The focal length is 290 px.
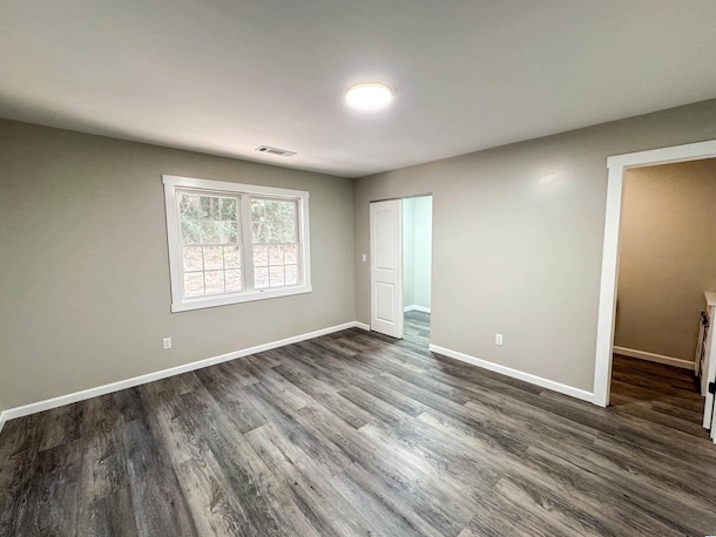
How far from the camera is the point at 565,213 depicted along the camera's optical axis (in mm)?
2752

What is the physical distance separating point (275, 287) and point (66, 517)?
2.81 meters

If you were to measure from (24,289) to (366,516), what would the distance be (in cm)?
329

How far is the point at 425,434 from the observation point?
230 cm

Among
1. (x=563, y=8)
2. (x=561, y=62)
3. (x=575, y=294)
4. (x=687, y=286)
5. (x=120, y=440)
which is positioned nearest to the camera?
(x=563, y=8)

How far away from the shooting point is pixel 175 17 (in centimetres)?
126

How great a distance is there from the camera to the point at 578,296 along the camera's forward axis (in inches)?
108

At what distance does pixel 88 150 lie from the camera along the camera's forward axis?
9.01ft

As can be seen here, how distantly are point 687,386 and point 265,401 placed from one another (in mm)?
4230

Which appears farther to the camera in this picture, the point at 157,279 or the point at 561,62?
the point at 157,279

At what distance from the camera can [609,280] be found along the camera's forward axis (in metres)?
2.54

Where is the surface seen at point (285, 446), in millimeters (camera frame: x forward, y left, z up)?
(2188, 535, -1322)

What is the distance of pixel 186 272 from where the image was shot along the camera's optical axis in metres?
3.44

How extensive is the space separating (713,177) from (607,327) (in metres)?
2.25

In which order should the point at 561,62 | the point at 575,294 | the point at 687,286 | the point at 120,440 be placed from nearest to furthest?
the point at 561,62, the point at 120,440, the point at 575,294, the point at 687,286

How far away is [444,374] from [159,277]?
10.9ft

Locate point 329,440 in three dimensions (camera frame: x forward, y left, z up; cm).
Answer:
(224, 22, -131)

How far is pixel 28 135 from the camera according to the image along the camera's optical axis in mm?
2484

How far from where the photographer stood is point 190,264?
348cm

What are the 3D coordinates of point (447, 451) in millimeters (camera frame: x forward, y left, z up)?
(2100, -644, -1314)

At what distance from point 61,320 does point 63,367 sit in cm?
44

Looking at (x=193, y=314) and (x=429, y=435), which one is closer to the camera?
(x=429, y=435)

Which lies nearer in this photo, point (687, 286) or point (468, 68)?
point (468, 68)
